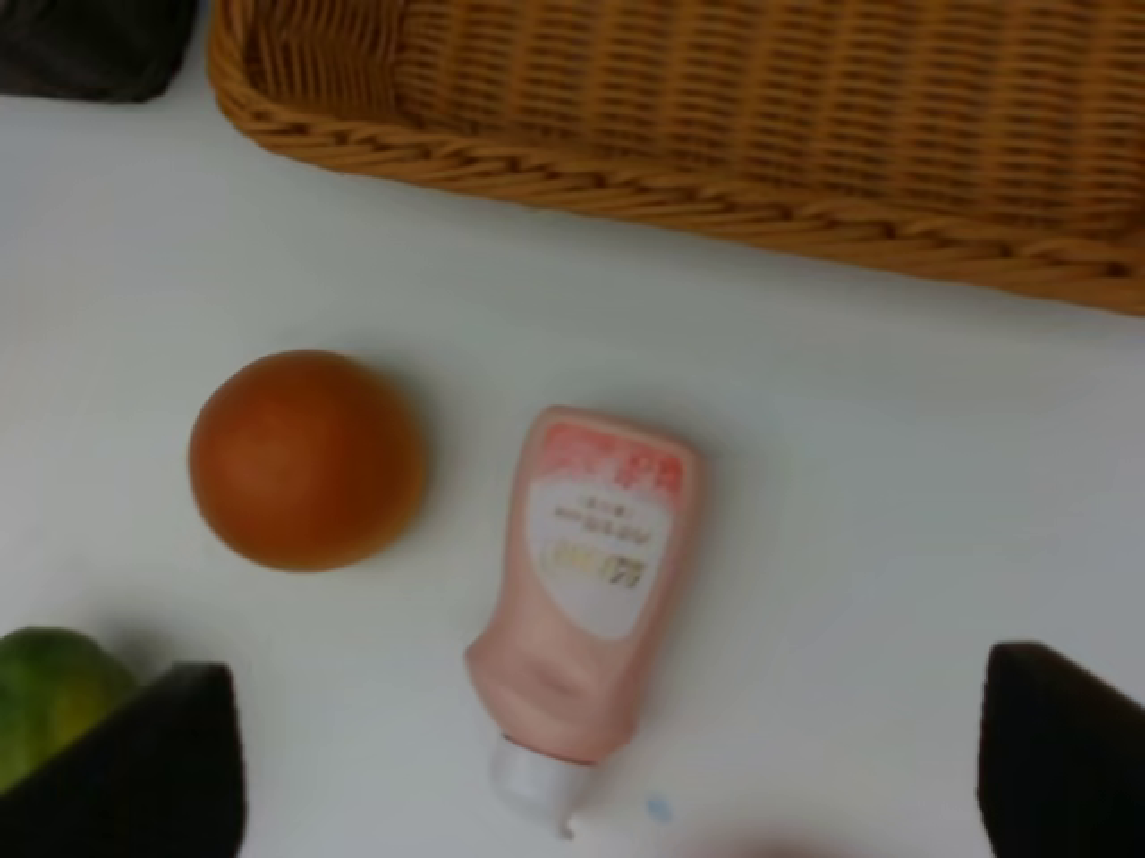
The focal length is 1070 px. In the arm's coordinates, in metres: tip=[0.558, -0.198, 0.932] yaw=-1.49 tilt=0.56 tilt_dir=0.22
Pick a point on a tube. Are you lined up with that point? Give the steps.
Tube: at (593, 571)
Where the gripper would land: (643, 651)
Offset right in the image ≈ -0.014 m
Offset up in the image ≈ 0.023 m
Image right, in the arm's axes = (cos(yaw), sin(yaw)) = (cos(-1.49), sin(-1.49)) = (0.081, -0.997)
Image up, in the arm's axes = (-sin(yaw), cos(yaw)) = (0.997, 0.081)
Move = offset right × image right + offset up × image up = -0.014 × (0.081, -0.997) + 0.023 × (0.997, 0.081) = (0.022, 0.016) m
Goal = tip + move = (0.558, -0.198) + (0.022, 0.016) = (0.580, -0.182) m
Distance to move = √(0.022² + 0.016²) = 0.027 m
Lined up (within 0.02 m)? 0.027 ≥ 0.02, so no
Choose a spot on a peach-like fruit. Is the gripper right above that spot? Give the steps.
Peach-like fruit: at (308, 458)
Where the gripper would land: (643, 651)
Offset right in the image ≈ -0.094 m
Offset up in the image ≈ 0.056 m
Image right, in the arm's axes = (cos(yaw), sin(yaw)) = (cos(-1.49), sin(-1.49)) = (0.081, -0.997)
Image up, in the arm's axes = (-sin(yaw), cos(yaw)) = (0.997, 0.081)
Move = offset right × image right + offset up × image up = -0.094 × (0.081, -0.997) + 0.056 × (0.997, 0.081) = (0.048, 0.098) m
Goal = tip + move = (0.558, -0.198) + (0.048, 0.098) = (0.606, -0.100) m
Distance to move = √(0.048² + 0.098²) = 0.109 m
Lined up (within 0.02 m)? 0.109 ≥ 0.02, so no
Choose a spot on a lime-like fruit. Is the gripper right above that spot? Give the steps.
Lime-like fruit: at (45, 698)
Where the gripper would land: (643, 651)
Offset right in the image ≈ -0.165 m
Offset up in the image ≈ -0.011 m
Image right, in the arm's axes = (cos(yaw), sin(yaw)) = (cos(-1.49), sin(-1.49)) = (0.081, -0.997)
Image up, in the arm's axes = (-sin(yaw), cos(yaw)) = (0.997, 0.081)
Move = offset right × image right + offset up × image up = -0.165 × (0.081, -0.997) + (-0.011) × (0.997, 0.081) = (-0.024, 0.164) m
Goal = tip + move = (0.558, -0.198) + (-0.024, 0.164) = (0.534, -0.034) m
Distance to move = √((-0.024)² + 0.164²) = 0.166 m
Lined up (within 0.02 m)? 0.166 ≥ 0.02, so no
